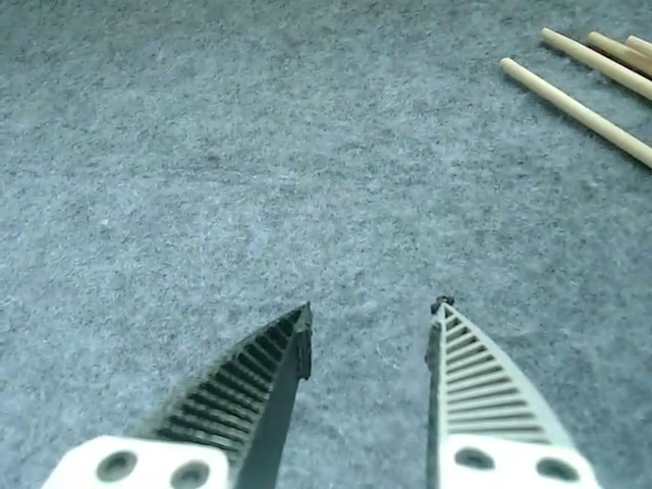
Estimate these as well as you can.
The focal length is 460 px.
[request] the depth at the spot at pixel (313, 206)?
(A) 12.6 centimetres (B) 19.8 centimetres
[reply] (B)
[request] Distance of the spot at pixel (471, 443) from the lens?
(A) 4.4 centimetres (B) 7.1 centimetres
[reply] (B)
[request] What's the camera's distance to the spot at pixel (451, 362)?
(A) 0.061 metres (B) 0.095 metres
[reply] (B)
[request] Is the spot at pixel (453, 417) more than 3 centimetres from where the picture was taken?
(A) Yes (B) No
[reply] (A)
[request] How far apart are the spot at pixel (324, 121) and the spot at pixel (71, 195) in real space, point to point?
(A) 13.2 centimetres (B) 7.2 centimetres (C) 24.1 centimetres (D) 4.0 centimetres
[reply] (A)
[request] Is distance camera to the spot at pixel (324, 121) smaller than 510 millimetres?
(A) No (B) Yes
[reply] (B)
